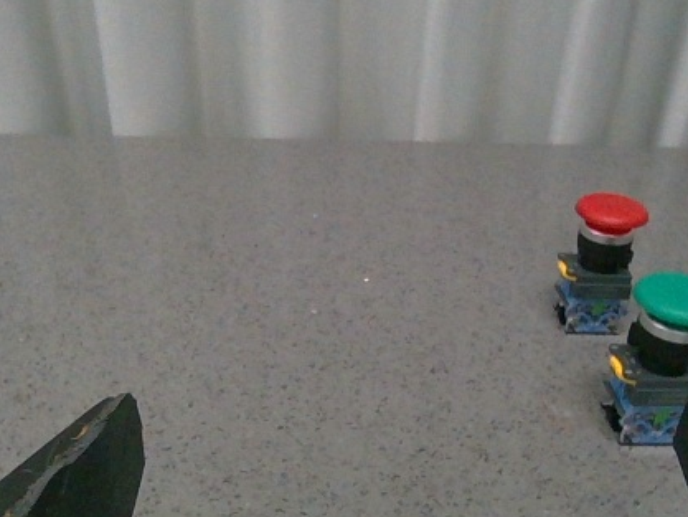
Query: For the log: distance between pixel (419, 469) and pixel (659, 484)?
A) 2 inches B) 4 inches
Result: B
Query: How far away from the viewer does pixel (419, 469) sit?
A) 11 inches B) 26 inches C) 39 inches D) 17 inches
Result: A
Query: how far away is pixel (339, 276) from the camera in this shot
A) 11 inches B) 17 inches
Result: B
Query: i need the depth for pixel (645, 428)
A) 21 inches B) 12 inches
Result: B
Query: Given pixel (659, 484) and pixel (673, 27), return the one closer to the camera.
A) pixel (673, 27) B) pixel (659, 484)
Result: B
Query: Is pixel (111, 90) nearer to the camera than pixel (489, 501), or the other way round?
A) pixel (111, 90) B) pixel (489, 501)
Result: B
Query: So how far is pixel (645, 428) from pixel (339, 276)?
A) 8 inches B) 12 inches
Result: A
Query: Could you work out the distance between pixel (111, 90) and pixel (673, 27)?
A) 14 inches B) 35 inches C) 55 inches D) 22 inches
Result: D
